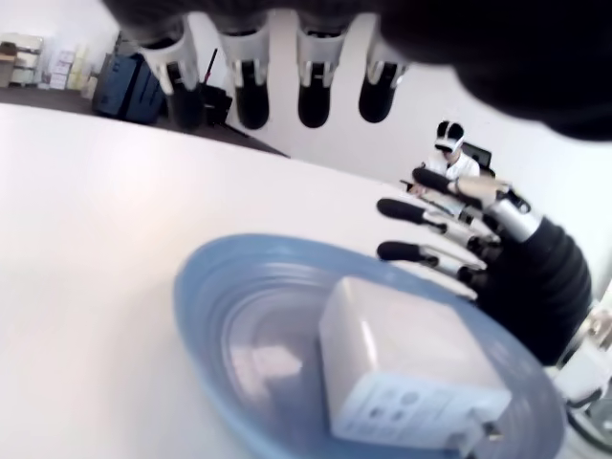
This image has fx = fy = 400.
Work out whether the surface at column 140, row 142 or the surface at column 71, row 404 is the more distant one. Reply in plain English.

The surface at column 140, row 142 lies farther out.

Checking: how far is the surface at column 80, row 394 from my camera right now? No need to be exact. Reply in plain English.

Looks like 9 centimeters.

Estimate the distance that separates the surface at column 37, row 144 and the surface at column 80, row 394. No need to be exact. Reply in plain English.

It's about 28 centimeters.

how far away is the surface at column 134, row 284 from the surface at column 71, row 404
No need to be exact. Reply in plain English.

It comes to 8 centimeters.

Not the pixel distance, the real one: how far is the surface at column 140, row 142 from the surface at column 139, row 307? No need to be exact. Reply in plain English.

Close to 32 centimeters.

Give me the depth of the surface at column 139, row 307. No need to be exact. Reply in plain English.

The surface at column 139, row 307 sits about 14 centimeters away.

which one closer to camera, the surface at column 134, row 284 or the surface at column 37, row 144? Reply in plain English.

The nearer one is the surface at column 134, row 284.

